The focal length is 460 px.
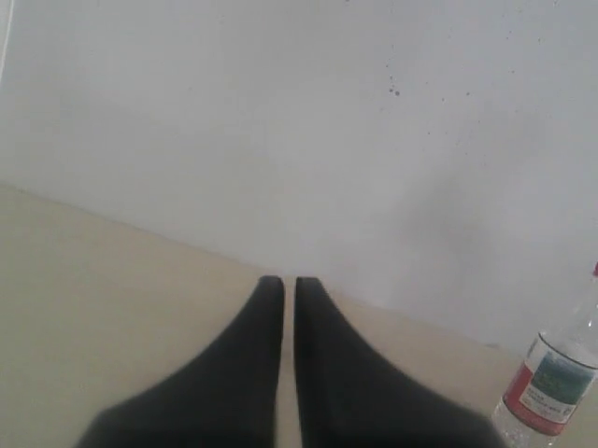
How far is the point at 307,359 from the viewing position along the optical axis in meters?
0.08

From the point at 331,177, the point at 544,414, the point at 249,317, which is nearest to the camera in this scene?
the point at 249,317

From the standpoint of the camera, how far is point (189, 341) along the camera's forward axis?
0.48 m

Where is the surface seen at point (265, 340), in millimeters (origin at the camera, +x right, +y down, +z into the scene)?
(-6, 24, 81)

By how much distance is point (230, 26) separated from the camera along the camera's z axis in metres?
0.59

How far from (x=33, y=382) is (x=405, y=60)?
0.53 m

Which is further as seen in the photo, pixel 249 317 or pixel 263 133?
pixel 263 133

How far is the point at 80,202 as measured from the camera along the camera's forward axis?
679 millimetres

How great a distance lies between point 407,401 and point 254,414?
0.02m

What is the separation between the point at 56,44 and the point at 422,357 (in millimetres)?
636

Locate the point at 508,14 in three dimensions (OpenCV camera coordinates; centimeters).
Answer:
(25.7, -23.0, 56.5)

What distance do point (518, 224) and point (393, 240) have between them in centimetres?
17.1

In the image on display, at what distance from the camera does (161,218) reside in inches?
26.79

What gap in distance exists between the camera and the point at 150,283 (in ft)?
1.84

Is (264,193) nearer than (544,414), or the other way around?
(544,414)

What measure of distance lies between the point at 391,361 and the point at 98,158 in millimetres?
484

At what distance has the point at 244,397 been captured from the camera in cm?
6.0

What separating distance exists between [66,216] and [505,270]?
0.63 meters

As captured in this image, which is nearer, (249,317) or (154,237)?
(249,317)

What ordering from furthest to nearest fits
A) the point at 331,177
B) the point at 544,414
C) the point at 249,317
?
1. the point at 331,177
2. the point at 544,414
3. the point at 249,317

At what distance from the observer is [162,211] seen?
0.68 m

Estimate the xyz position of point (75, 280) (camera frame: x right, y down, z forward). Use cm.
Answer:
(-24.7, 8.6, 51.7)

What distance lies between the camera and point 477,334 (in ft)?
2.33
